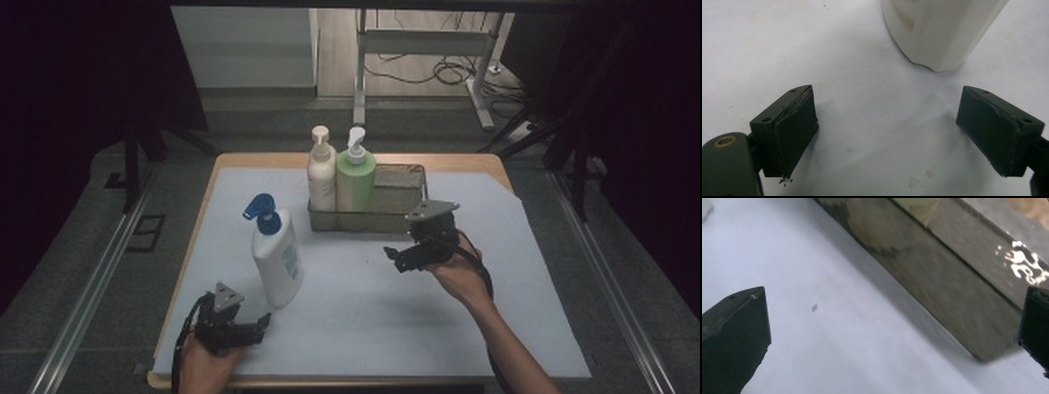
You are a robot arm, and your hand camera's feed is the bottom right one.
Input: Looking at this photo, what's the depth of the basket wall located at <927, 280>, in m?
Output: 0.197
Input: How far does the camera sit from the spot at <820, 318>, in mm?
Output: 209
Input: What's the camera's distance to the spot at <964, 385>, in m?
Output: 0.204
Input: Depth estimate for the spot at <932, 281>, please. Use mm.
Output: 193
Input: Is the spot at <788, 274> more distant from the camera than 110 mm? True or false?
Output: True.
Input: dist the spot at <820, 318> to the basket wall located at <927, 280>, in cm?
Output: 9.2
